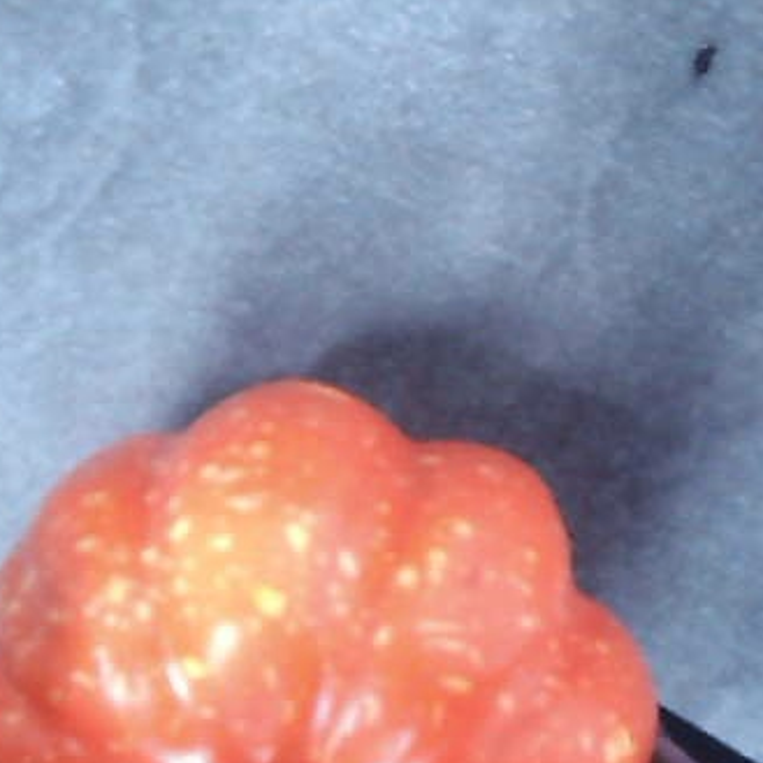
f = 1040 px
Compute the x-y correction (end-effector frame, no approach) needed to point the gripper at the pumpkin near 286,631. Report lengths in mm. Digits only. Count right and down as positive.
1, -28
